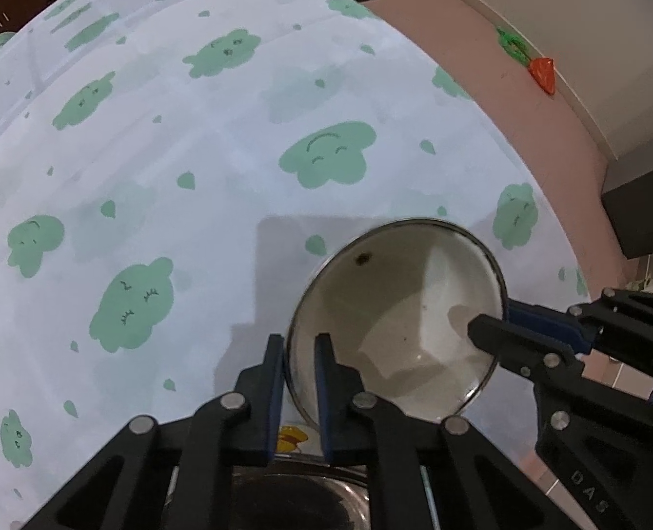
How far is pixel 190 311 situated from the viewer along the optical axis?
0.513 ft

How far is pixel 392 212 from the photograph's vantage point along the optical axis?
0.185 m

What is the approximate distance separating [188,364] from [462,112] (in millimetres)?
277

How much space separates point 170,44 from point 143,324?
230 millimetres

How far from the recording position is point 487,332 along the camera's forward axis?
0.121 meters

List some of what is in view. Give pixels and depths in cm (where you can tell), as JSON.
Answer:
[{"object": "shiny steel bowl", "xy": [294, 520]}, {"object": "white enamel bowl", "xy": [406, 315], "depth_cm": 16.5}, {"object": "table", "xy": [162, 155], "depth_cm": 16.5}]

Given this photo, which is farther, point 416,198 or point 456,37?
point 456,37

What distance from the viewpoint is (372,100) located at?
0.197 m

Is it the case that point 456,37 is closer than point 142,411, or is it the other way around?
point 142,411

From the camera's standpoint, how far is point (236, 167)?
0.173m

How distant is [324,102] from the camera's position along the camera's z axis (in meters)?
0.190

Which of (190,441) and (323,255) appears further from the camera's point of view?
(323,255)

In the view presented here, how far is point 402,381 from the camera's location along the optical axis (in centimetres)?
15.8

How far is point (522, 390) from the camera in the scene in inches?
7.24

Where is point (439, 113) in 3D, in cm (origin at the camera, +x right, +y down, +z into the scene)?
(9.3, -12.1, 20.6)

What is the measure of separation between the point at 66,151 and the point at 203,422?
0.228 metres

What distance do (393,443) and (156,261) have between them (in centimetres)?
15.7

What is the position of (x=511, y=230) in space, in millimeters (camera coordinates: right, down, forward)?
(146, -27, 201)
